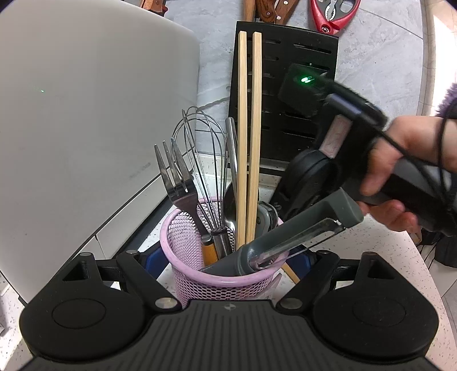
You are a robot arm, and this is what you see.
Depth comparison of the fork seen at (186,201) and the whisk seen at (199,159): the farther is the whisk.
The actual distance between the fork seen at (186,201) and the grey peeler seen at (300,231) is close to 83mm.
The white appliance seen at (85,113) sits 130mm from the camera.
From where the picture was taken, point (263,255) is about 102mm away.
